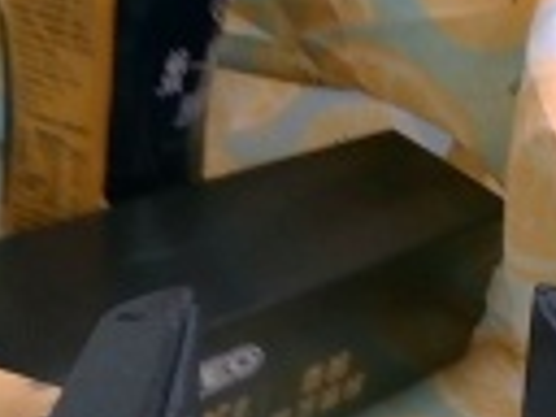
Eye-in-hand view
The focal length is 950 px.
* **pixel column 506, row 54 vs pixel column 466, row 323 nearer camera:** pixel column 506, row 54
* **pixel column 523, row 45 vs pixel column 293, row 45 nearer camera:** pixel column 523, row 45
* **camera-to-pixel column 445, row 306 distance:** 9.7 inches
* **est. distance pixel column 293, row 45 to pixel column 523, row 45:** 2.4 inches
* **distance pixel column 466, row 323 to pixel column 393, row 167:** 1.9 inches
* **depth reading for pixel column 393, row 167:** 10.0 inches
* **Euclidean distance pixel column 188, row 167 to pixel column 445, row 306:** 3.0 inches
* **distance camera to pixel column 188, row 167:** 9.4 inches
